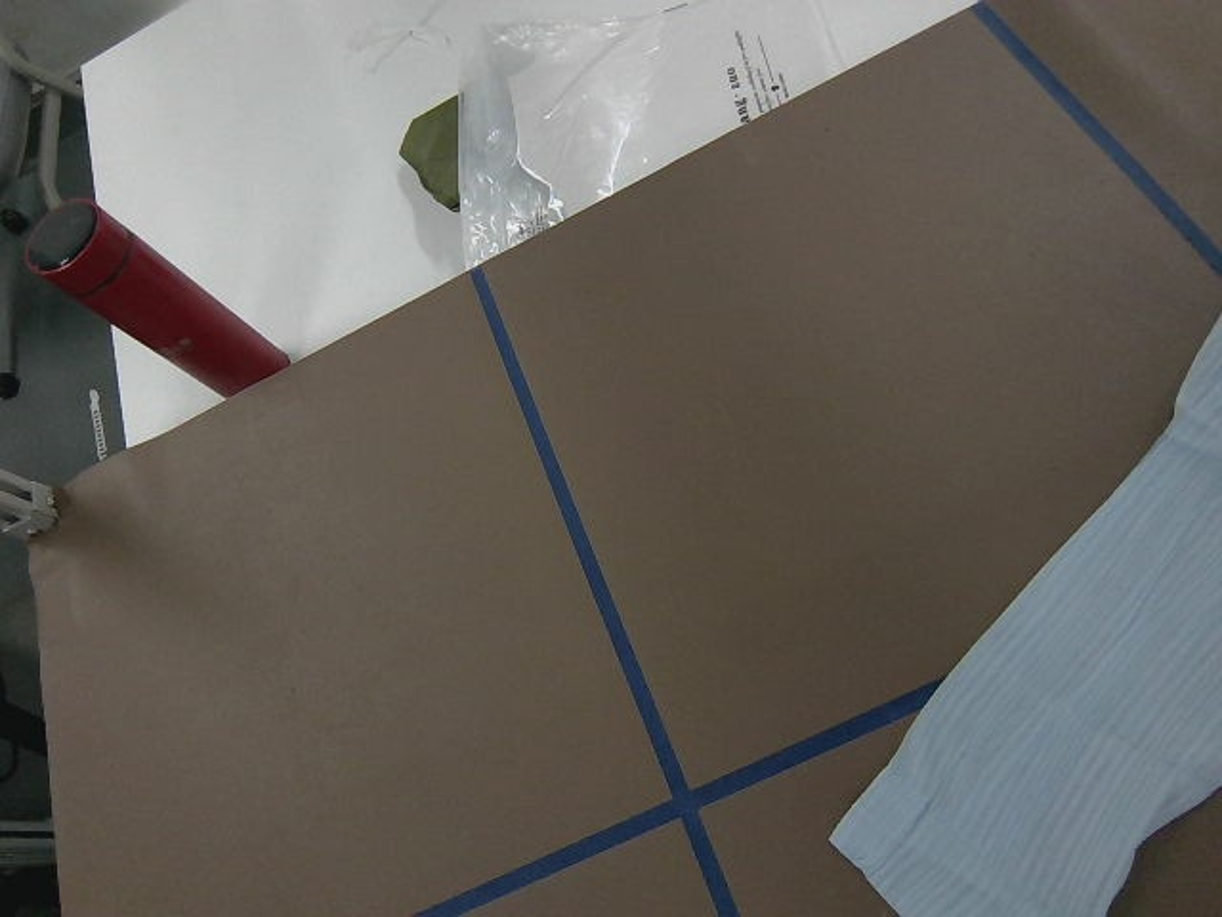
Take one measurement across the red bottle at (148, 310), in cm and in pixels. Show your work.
Physical size ≈ 6.0 cm
Opposite edges: (131, 334), (180, 271)
Apparent size = √((180 - 131)² + (334 - 271)²) = 80 px
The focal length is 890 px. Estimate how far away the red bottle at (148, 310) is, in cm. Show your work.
Distance = focal length × physical size / apparent size = 890 × 6.0 / 80 = 66.8 cm
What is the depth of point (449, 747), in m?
0.53
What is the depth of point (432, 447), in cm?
60.9
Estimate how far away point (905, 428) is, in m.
0.52
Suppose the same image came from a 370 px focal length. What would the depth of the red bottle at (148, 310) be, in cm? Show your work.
Distance = focal length × physical size / apparent size = 370 × 6.0 / 80 = 27.8 cm
